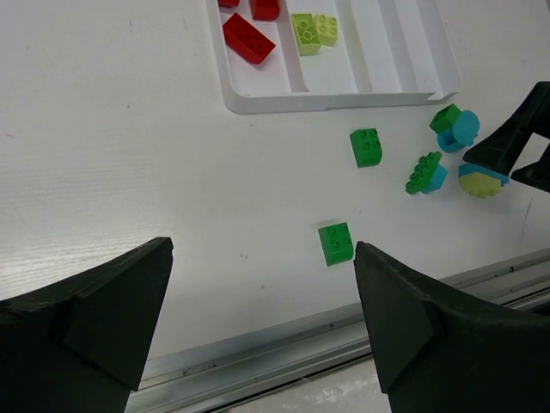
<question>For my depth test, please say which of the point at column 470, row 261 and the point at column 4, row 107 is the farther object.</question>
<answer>The point at column 470, row 261</answer>
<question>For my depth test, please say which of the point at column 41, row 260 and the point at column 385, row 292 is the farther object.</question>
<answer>The point at column 41, row 260</answer>
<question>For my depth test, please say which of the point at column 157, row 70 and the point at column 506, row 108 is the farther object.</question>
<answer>The point at column 506, row 108</answer>
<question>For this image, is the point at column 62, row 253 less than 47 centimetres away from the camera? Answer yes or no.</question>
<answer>Yes</answer>
